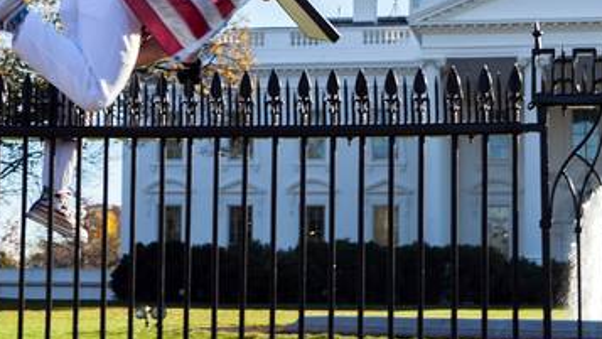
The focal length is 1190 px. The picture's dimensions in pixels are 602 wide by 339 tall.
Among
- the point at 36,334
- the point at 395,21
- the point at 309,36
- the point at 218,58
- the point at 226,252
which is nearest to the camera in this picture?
the point at 309,36

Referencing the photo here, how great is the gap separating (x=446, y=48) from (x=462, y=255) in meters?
10.7

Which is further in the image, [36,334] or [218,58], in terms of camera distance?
[218,58]

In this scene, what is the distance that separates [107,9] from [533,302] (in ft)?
99.6

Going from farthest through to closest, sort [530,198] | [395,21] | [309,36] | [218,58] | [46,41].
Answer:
[395,21] → [530,198] → [218,58] → [309,36] → [46,41]

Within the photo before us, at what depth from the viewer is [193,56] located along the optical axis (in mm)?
4679

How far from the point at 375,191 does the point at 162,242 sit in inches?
1696

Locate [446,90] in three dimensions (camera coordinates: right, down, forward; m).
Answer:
(0.56, -0.30, 4.59)

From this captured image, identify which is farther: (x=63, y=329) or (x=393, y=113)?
(x=63, y=329)

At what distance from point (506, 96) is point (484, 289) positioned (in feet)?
2.42

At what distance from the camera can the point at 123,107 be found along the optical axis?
4.73m

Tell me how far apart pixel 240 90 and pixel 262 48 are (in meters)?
42.2

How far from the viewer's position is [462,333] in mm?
16009

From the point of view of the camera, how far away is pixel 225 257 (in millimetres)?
33112

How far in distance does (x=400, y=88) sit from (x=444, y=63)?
39.1 meters

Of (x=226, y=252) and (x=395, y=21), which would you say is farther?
(x=395, y=21)

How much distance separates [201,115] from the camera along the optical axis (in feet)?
15.5

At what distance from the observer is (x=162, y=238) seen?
15.0 ft

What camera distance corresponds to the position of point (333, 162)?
15.9 feet

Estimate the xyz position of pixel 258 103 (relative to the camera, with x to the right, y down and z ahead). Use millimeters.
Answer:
(-166, -259, 4678)

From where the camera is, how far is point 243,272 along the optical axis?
15.0ft

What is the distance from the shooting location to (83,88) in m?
4.18

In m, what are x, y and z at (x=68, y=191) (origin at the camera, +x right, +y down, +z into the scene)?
(-0.92, 0.09, 4.64)
